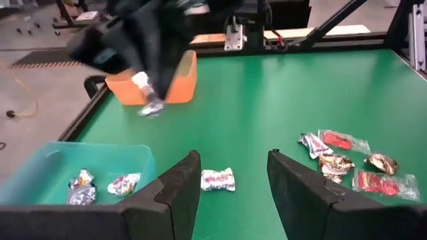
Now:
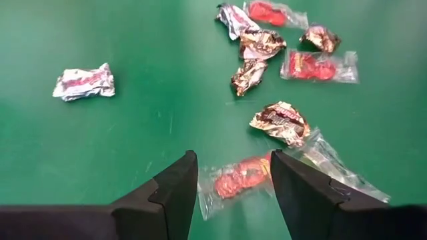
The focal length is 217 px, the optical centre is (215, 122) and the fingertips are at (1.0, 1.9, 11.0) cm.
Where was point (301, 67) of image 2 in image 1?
[369, 183]
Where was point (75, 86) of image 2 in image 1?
[211, 181]
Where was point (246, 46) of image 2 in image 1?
[324, 164]
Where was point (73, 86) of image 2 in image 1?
[210, 181]
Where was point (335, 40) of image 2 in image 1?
[395, 164]
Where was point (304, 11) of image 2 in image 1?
[365, 139]
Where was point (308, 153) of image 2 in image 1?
out of view
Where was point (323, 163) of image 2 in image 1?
out of view
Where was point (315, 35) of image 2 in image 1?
[377, 161]
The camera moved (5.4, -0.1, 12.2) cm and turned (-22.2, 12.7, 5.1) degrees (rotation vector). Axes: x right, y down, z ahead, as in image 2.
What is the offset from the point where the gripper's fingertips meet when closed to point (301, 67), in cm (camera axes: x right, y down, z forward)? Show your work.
Same point in image 1: (369, 183)
Lens distortion: small, but the point shifts too little to triangulate reliably
Depth ≈ 21.0 cm
Right of the camera = (x - centre x) × depth / focal length = (301 - 215) × 21.0 / 217 = 8.3 cm
Down from the camera = (y - centre y) × depth / focal length = (67 - 122) × 21.0 / 217 = -5.3 cm
From the fingertips = (right, down, depth) - fingertips = (8.3, -5.3, 21.0) - (1.0, 1.9, 11.0) = (7.3, -7.2, 10.0) cm
Between the fingers? no
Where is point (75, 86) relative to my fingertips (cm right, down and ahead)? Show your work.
Same point in image 1: (211, 181)
Lens distortion: small
Corrected for the turn = (211, 181) rotated by (22.2, -12.7, -5.1) degrees = (164, 98)
Parallax in x = 164 - 75 = 89 px
Pixels from centre = 164 - 215 = -51 px
Depth = (focal length × move right - pixels from centre × move ahead) / parallax = (217 × 5.4 - (-51) × 12.2) / 89 = (1171.8 - (-622.2)) / 89 = 1794 / 89 = 20.2 cm
Right of the camera = (x - centre x) × depth / focal length = (75 - 215) × 20.2 / 217 = -13.0 cm
Down from the camera = (y - centre y) × depth / focal length = (86 - 122) × 20.2 / 217 = -3.4 cm
From the fingertips = (right, down, depth) - fingertips = (-13.0, -3.4, 20.2) - (1.0, 1.9, 11.0) = (-14.0, -5.3, 9.2) cm
Between the fingers? no
